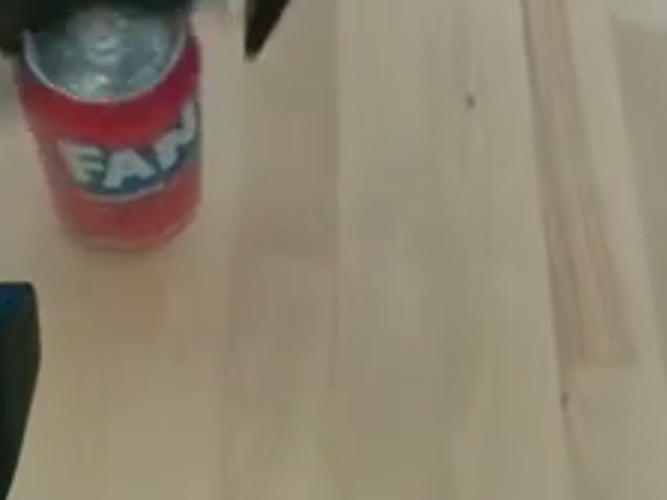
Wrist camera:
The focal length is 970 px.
<question>From this vantage point, how far off is the can near 115,145?</question>
<answer>32.9 centimetres</answer>
<question>From this vantage point, how far off is the point at 474,172?</question>
<answer>45.3 centimetres</answer>
<question>From this vantage point, how far off is the point at 641,429?</question>
<answer>41.8 centimetres</answer>
<question>From this vantage point, how far off is the point at 665,282?</question>
<answer>44.5 centimetres</answer>
<question>From this vantage point, how far off is the point at 593,43?</question>
<answer>49.2 centimetres</answer>
